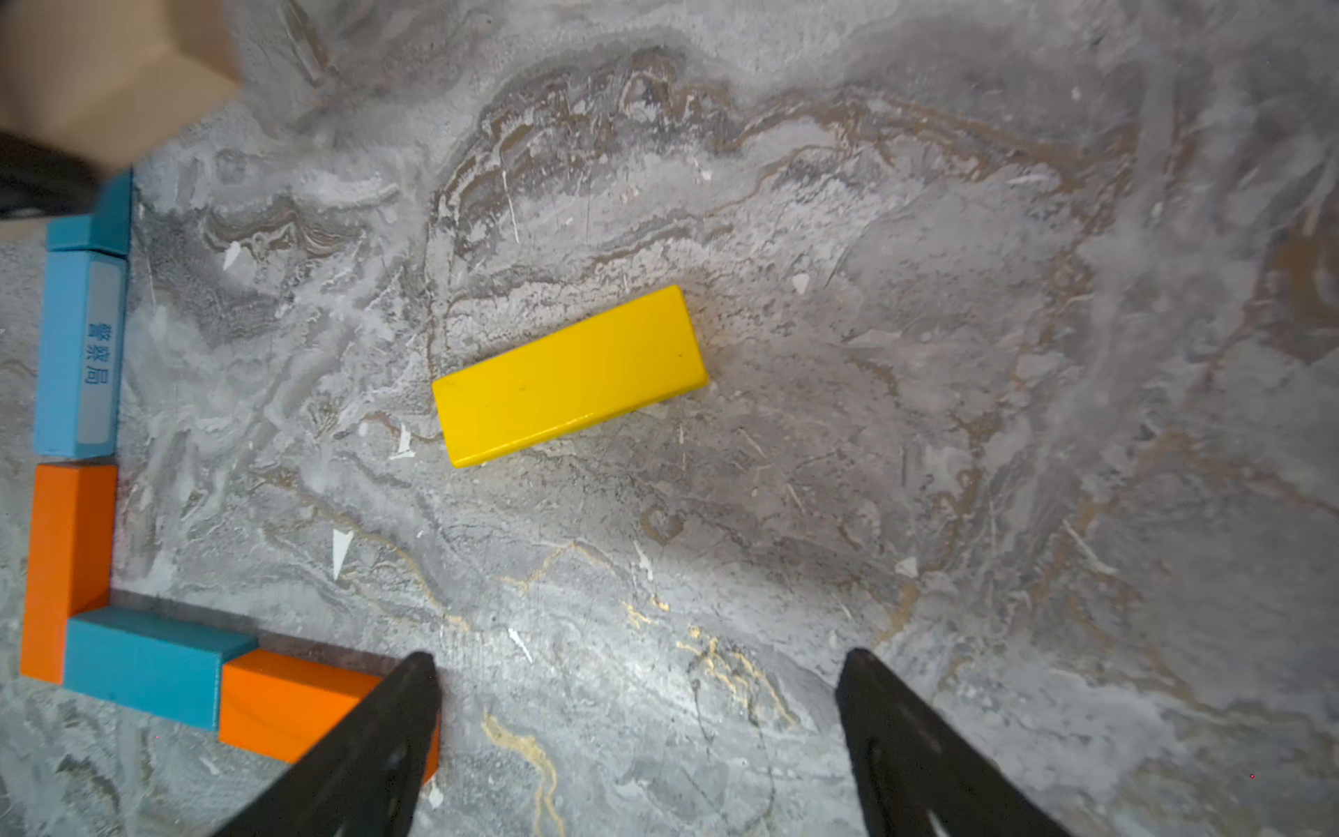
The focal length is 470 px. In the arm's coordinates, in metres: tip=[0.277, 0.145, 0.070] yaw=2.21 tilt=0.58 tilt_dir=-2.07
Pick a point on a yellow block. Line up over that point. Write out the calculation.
Yellow block: at (621, 361)
Spot straight below the gripper: (695, 589)
Offset right in the picture ≈ -0.021 m
Offset up in the picture ≈ 0.068 m
Picture right, in the arm's axes = (cos(yaw), sin(yaw)) = (cos(2.21), sin(2.21)) = (-0.597, 0.803)
Picture up, in the arm's axes = (-sin(yaw), cos(yaw)) = (-0.803, -0.597)
Move = offset right × picture right + offset up × picture up = -0.021 × (-0.597, 0.803) + 0.068 × (-0.803, -0.597) = (-0.042, -0.057) m
Target = tip + move = (0.277, 0.145) + (-0.042, -0.057) = (0.235, 0.088) m
Distance to move = √((-0.042)² + (-0.057)²) = 0.071 m
Lined up before moving (within 0.02 m)? 0.071 ≥ 0.02, so no
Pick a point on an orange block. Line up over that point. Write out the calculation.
Orange block: at (286, 702)
Spot straight below the gripper: (695, 589)
Offset right in the picture ≈ -0.152 m
Offset up in the picture ≈ -0.047 m
Picture right, in the arm's axes = (cos(yaw), sin(yaw)) = (cos(2.21), sin(2.21)) = (-0.597, 0.803)
Picture up, in the arm's axes = (-sin(yaw), cos(yaw)) = (-0.803, -0.597)
Move = offset right × picture right + offset up × picture up = -0.152 × (-0.597, 0.803) + (-0.047) × (-0.803, -0.597) = (0.128, -0.094) m
Target = tip + move = (0.277, 0.145) + (0.128, -0.094) = (0.405, 0.051) m
Distance to move = √(0.128² + (-0.094)²) = 0.159 m
Lined up before moving (within 0.02 m)? 0.159 ≥ 0.02, so no
